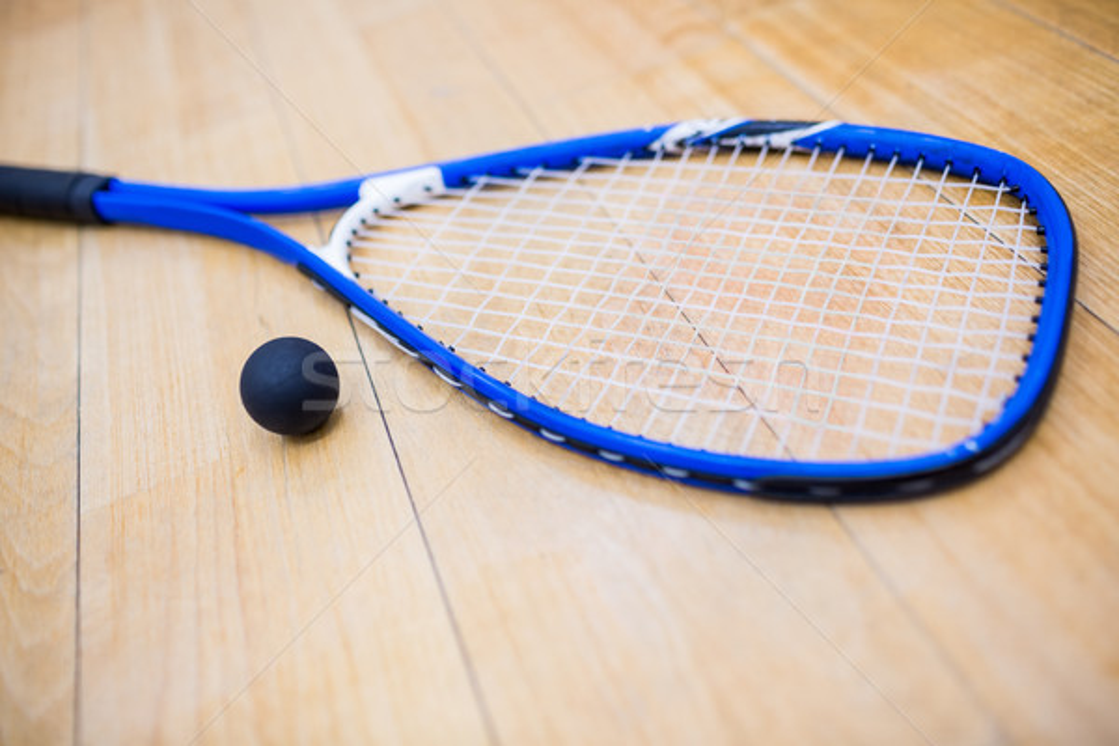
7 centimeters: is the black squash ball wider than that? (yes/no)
No
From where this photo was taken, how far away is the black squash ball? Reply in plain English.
The estimated depth of the black squash ball from the camera is 42.8 centimeters.
